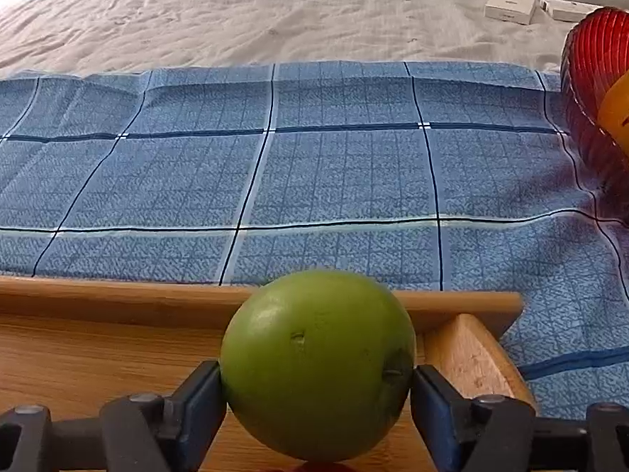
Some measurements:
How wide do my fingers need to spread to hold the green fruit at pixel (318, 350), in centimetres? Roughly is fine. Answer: roughly 5 cm
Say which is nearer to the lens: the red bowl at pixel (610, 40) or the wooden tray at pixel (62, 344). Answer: the wooden tray
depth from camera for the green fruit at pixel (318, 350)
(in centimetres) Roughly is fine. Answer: roughly 12 cm
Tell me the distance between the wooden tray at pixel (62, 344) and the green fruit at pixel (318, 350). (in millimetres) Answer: roughly 151 mm
